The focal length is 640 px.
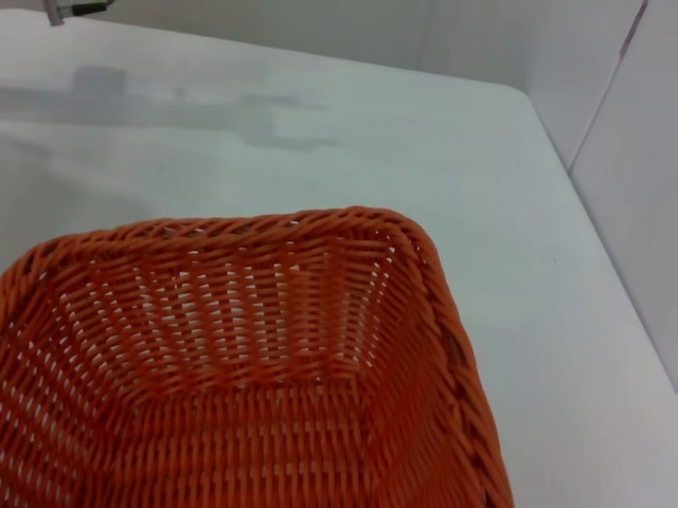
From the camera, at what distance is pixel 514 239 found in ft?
1.68

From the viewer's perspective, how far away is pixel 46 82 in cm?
58.1

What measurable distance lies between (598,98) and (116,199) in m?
0.41

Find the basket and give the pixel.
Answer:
(318, 223)

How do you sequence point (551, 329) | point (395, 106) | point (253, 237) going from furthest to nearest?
point (395, 106) > point (551, 329) > point (253, 237)

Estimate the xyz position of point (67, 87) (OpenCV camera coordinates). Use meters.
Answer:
(-0.250, -0.151, 0.581)

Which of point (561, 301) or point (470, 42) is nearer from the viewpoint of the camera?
point (561, 301)

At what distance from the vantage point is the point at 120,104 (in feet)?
1.87

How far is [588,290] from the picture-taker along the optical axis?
479 mm

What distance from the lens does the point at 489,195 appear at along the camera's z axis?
556 mm

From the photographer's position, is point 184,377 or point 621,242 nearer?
point 184,377

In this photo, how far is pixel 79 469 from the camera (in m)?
0.30

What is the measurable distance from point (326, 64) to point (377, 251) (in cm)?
43.6

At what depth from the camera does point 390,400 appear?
1.078ft

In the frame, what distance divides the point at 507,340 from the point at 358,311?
0.13 m

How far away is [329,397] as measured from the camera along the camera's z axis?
35.9 centimetres

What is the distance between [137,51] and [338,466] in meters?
0.50

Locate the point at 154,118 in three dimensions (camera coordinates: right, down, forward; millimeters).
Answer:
(-167, -120, 563)
